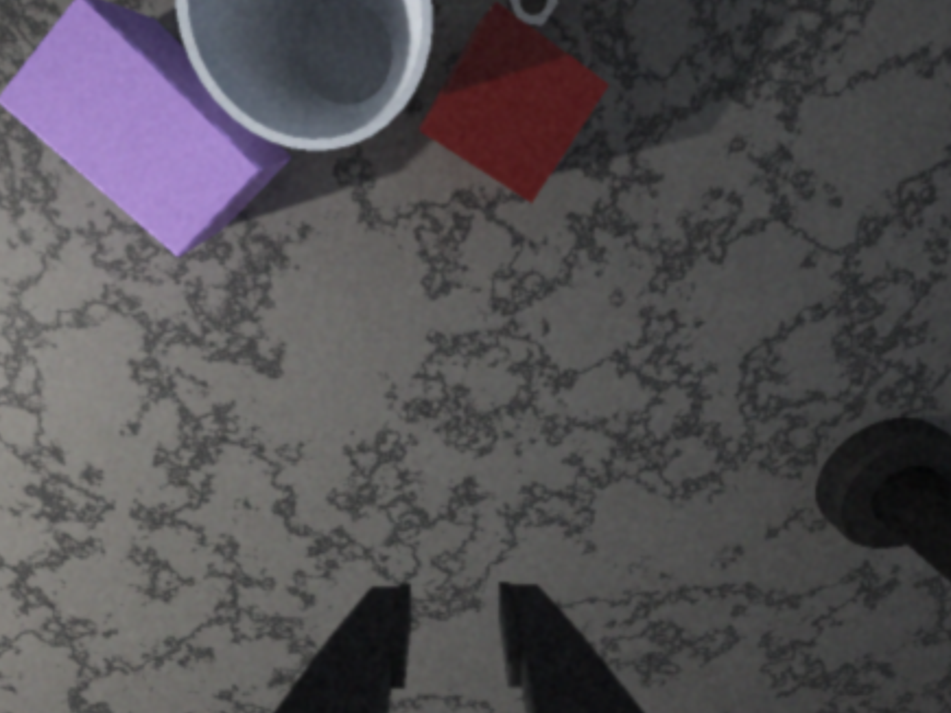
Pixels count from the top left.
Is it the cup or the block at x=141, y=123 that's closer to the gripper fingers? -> That's the block.
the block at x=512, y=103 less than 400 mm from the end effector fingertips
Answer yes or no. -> yes
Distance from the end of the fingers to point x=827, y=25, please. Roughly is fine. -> It's 313 mm.
